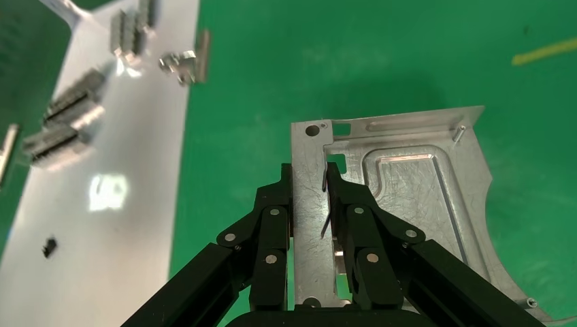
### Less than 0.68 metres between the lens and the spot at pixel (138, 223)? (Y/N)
Y

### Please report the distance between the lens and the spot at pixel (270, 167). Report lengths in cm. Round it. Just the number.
23

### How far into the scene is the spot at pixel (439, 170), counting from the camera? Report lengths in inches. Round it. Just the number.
7

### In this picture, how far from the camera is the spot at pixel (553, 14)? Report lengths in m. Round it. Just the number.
0.19

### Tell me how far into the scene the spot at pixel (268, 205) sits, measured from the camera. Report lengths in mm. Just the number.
126

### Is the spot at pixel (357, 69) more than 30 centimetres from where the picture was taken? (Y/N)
N

